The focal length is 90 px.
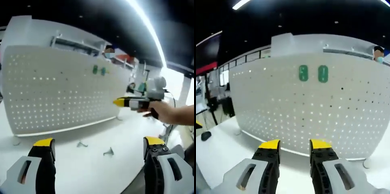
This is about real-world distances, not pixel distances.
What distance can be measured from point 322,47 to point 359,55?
1126mm

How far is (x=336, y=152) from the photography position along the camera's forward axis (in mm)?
237

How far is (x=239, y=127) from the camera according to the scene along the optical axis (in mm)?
461

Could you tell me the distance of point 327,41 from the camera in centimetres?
215.1

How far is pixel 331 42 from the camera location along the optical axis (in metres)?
2.109

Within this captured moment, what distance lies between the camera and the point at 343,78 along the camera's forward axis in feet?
0.607

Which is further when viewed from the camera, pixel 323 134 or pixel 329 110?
pixel 323 134

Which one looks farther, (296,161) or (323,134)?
(296,161)

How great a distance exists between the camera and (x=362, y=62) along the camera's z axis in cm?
15.3

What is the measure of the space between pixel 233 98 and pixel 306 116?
1.255 feet

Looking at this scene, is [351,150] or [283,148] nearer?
[351,150]

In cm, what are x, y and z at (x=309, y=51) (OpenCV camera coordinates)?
(51.6, -148.0, 243.9)

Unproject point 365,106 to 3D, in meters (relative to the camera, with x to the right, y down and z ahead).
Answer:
(0.201, 0.025, 0.174)

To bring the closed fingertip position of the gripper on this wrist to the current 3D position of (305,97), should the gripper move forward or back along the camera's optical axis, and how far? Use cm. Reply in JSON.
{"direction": "forward", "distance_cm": 10.9}

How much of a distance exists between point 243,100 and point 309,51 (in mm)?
2680

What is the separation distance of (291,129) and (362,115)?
234 millimetres

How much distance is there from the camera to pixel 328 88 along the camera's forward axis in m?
0.206

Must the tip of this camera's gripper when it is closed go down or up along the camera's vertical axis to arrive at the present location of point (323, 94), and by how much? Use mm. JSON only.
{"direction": "up", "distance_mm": 66}

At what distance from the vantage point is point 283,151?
12.34 inches

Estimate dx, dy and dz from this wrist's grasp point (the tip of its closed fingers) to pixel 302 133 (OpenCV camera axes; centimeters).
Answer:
(1.7, 6.1, 14.2)

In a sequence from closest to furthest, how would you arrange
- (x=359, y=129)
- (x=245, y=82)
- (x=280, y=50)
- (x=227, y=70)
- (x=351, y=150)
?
(x=359, y=129) → (x=351, y=150) → (x=245, y=82) → (x=280, y=50) → (x=227, y=70)

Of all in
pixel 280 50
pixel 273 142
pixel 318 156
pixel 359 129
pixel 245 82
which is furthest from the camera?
pixel 280 50

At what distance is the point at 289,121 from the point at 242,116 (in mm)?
272

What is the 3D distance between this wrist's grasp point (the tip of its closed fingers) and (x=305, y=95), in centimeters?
12.7

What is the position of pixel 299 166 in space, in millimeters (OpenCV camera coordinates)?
(22, 255, 239)

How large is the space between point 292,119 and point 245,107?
0.755 feet

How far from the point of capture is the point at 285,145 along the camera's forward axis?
1.034ft
